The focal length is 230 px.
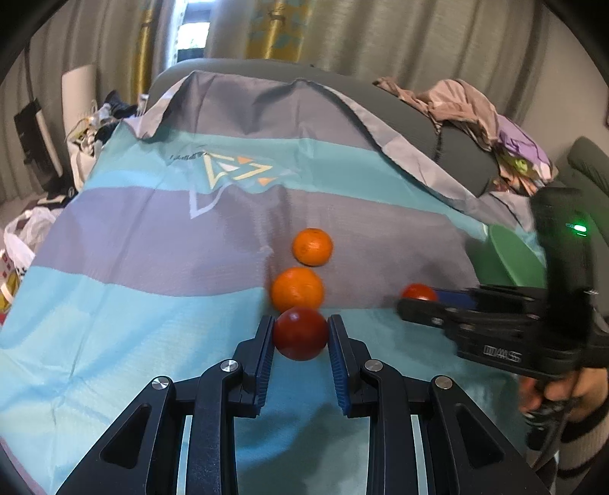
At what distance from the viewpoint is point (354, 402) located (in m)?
0.066

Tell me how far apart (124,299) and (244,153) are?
0.346 m

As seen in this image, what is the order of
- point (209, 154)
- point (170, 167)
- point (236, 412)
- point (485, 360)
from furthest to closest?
1. point (209, 154)
2. point (170, 167)
3. point (485, 360)
4. point (236, 412)

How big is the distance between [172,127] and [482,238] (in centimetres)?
72.5

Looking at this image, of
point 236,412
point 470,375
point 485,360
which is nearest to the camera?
point 236,412

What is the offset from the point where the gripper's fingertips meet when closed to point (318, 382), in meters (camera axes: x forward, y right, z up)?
(0.027, 0.011, -0.055)

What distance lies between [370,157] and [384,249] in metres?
0.297

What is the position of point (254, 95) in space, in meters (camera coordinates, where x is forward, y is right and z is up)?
(0.384, -0.101, 0.339)

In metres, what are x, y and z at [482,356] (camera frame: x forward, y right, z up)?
(0.089, 0.094, -0.050)

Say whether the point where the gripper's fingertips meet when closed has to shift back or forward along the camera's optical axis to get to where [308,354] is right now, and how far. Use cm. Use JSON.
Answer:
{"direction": "back", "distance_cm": 2.4}

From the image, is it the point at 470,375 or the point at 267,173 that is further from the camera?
the point at 267,173

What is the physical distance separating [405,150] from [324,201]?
323 mm

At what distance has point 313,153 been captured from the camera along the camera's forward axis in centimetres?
45.7

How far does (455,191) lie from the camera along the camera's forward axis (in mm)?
476

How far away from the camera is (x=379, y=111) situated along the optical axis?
0.456m

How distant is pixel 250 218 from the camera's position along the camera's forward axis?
0.817 feet

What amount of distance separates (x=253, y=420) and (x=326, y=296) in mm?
141

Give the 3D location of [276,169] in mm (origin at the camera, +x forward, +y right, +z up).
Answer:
(380, -47, 158)

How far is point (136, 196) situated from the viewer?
263 millimetres

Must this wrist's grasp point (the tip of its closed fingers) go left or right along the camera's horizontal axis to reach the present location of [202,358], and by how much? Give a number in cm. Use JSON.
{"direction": "left", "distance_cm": 7.5}

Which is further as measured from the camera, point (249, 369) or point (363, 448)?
point (363, 448)

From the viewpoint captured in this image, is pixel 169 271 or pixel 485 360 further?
pixel 169 271

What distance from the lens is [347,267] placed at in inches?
10.38

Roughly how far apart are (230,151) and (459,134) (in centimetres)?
62.6

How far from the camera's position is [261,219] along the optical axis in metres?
0.242

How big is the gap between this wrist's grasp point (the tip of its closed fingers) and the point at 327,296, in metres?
0.105

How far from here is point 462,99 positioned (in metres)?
0.440
